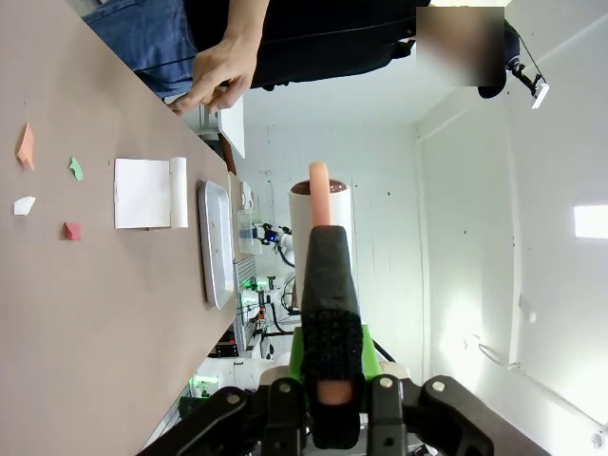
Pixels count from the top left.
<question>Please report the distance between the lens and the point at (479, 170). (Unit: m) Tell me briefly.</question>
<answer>2.70 m or so.</answer>
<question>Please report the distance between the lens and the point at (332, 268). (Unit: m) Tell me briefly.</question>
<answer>0.13 m or so.</answer>
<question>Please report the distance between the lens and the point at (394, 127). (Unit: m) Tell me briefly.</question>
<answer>3.99 m or so.</answer>
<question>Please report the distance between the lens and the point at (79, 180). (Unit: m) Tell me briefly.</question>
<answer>0.35 m or so.</answer>
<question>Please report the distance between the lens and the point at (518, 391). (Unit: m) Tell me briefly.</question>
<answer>2.05 m or so.</answer>
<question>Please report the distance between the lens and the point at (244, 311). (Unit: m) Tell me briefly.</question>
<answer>2.20 m or so.</answer>
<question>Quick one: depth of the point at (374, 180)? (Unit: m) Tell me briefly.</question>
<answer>Maybe 4.00 m.</answer>
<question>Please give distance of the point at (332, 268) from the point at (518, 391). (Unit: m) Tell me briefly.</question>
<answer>Approximately 2.78 m.</answer>
